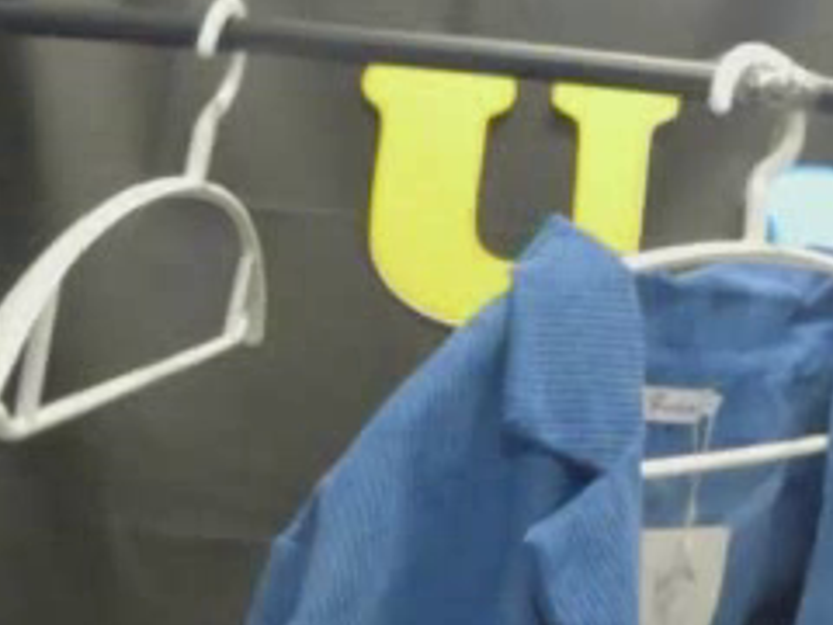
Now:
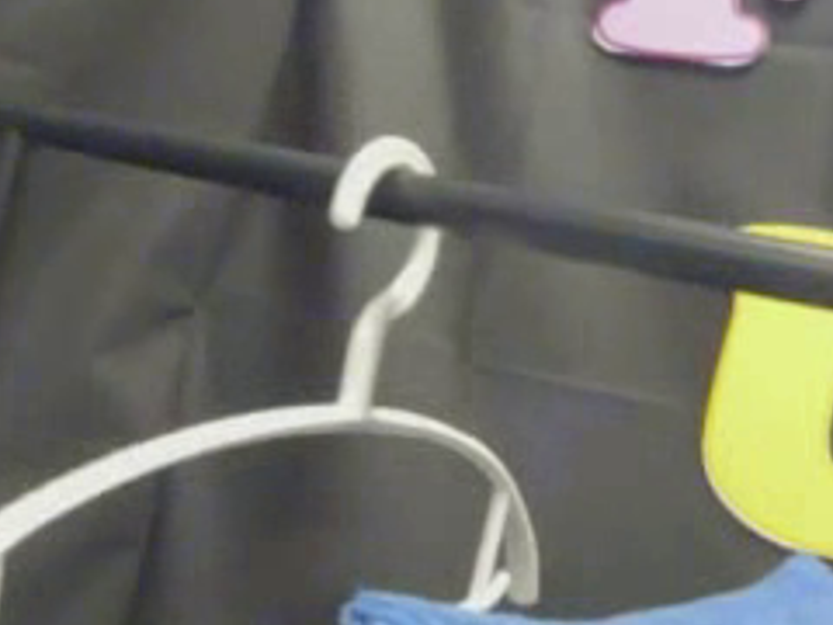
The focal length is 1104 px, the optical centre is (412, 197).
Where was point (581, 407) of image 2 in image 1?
[265, 227]
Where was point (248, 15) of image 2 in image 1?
out of view
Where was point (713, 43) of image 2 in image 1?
out of view
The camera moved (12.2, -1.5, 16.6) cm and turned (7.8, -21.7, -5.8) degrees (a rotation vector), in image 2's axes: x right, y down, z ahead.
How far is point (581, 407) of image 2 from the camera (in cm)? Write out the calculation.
In image 1: (265, 227)
Lens distortion: too large to triangulate
Estimated depth ≈ 98.3 cm
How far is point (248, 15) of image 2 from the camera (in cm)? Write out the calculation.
In image 1: out of view, so can't triangulate
Estimated depth ≈ 121.7 cm
